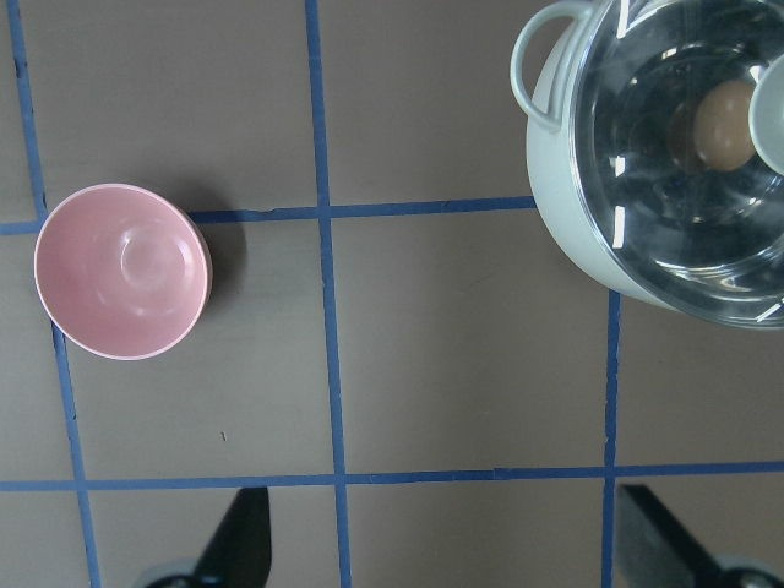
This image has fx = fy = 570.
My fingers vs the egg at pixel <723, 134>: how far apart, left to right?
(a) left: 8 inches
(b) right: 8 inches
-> (b)
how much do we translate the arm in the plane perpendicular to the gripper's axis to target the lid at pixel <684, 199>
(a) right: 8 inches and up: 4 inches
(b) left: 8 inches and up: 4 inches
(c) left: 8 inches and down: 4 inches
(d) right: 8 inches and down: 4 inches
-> (a)
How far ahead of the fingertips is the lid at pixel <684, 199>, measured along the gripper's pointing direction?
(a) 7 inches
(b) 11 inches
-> (b)
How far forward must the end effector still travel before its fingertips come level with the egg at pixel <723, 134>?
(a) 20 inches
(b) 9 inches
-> (b)
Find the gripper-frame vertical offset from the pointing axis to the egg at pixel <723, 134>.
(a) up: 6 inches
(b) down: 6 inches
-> (a)
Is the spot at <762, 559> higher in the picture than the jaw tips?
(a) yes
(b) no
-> (b)
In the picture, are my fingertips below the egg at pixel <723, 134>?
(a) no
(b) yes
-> (b)
